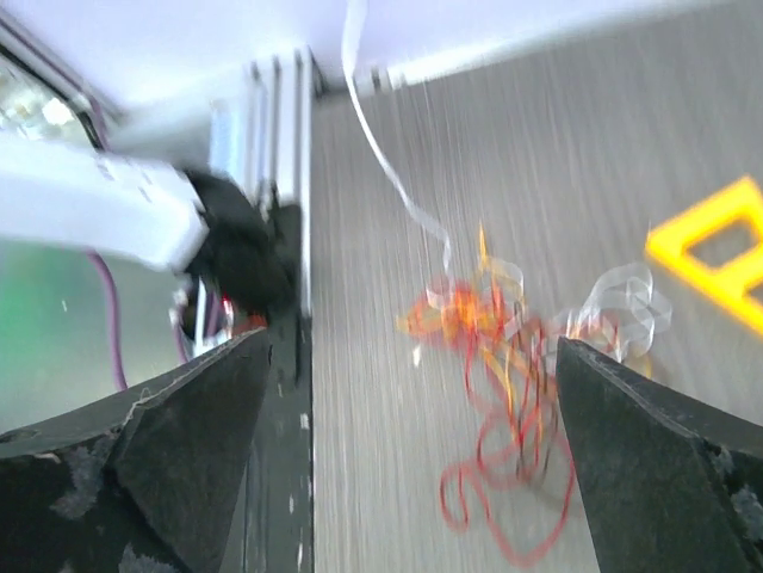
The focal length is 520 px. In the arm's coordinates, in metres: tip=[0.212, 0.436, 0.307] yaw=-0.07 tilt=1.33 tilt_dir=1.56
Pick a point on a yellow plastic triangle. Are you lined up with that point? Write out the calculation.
Yellow plastic triangle: pixel (738, 205)
Spot straight below the gripper: (502, 462)
Gap right in the image ≈ 0.206 m
Gap up in the image ≈ 0.189 m
Image right, in the arm's axes = (cos(yaw), sin(yaw)) = (cos(-0.07), sin(-0.07)) = (0.998, -0.070)
Image up, in the arm's axes = (-sin(yaw), cos(yaw)) = (0.070, 0.998)
Move = gap right × image right + gap up × image up = 0.206 × (0.998, -0.070) + 0.189 × (0.070, 0.998) = (0.219, 0.174) m
Target = tip + move = (0.212, 0.436) + (0.219, 0.174) = (0.431, 0.610) m
Length of the move = √(0.219² + 0.174²) = 0.280 m
Lined up (within 0.02 m)? 0.280 ≥ 0.02, so no
